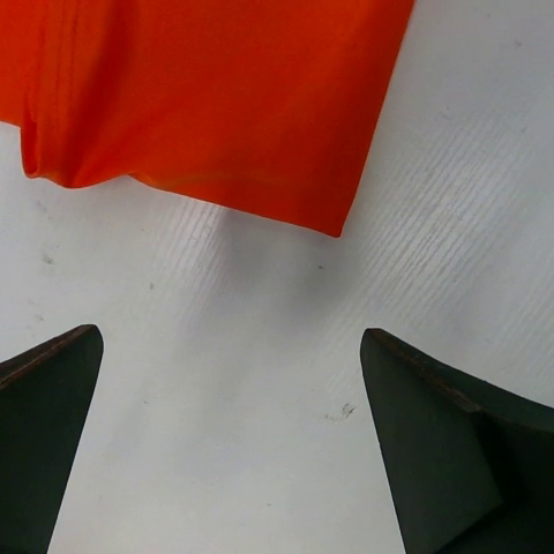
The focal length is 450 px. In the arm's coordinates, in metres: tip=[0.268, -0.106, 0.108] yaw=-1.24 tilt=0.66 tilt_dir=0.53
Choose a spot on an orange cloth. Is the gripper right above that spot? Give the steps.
Orange cloth: pixel (240, 104)
Spot straight below the gripper: (263, 274)
Gap right in the image ≈ -0.011 m
Gap up in the image ≈ 0.084 m
Image right, in the arm's axes = (cos(yaw), sin(yaw)) = (cos(-1.24), sin(-1.24)) = (0.325, -0.946)
Image up, in the arm's axes = (-sin(yaw), cos(yaw)) = (0.946, 0.325)
Move = gap right × image right + gap up × image up = -0.011 × (0.325, -0.946) + 0.084 × (0.946, 0.325) = (0.076, 0.038) m
Goal = tip + move = (0.268, -0.106) + (0.076, 0.038) = (0.344, -0.068) m
Length of the move = √(0.076² + 0.038²) = 0.085 m
Lined up (within 0.02 m)? 0.085 ≥ 0.02, so no
